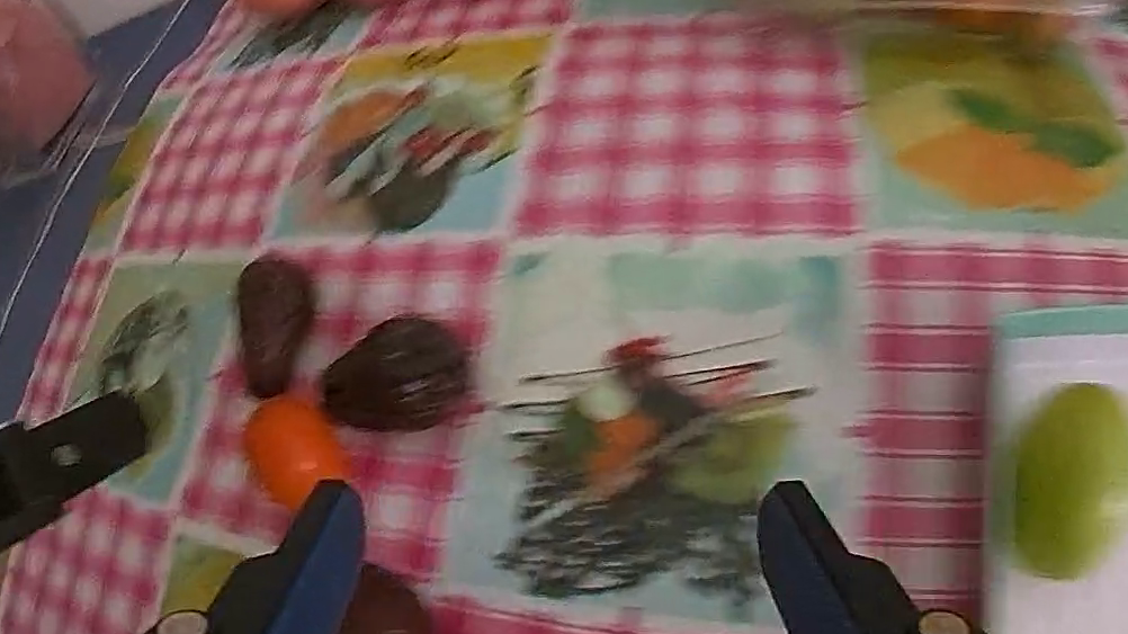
**Question:** If the image were flipped left-to-right, on which side of the green fruit at <1075, 479> would the avocados be, left or right?
**Answer:** right

**Question:** Flicking between left and right images of a stereo camera here, which would appear to jump more: the green fruit at <1075, 479> or the avocados?
**Answer:** the green fruit

**Question:** If the green fruit at <1075, 479> tows the avocados behind it, which way is the pair heading in the image, left or right?
**Answer:** right

**Question:** Suppose a laser rangefinder on the camera measures both. Which reflection returns sooner, the avocados or the green fruit at <1075, 479>?
**Answer:** the green fruit

